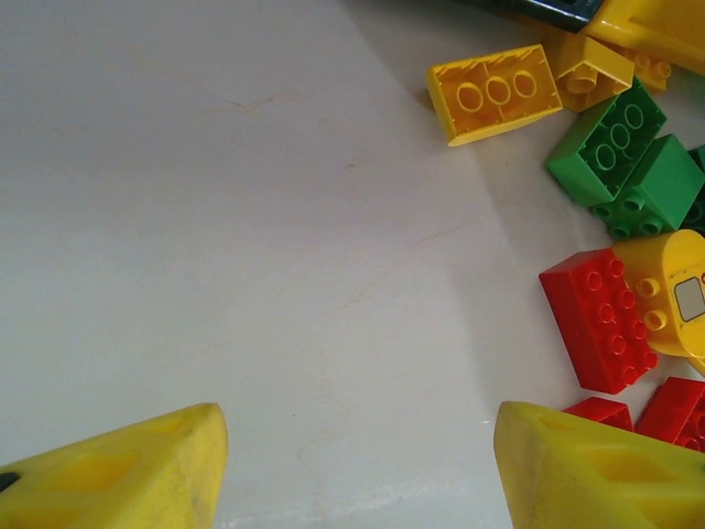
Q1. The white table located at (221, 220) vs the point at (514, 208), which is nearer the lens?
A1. white table located at (221, 220)

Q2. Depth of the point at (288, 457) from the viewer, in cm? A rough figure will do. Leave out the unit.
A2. 17

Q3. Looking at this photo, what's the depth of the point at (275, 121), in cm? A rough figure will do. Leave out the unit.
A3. 18

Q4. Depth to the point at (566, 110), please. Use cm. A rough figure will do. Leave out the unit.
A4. 23

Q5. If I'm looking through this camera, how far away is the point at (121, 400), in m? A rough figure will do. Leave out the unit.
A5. 0.15

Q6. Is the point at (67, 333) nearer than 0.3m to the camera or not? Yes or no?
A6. yes

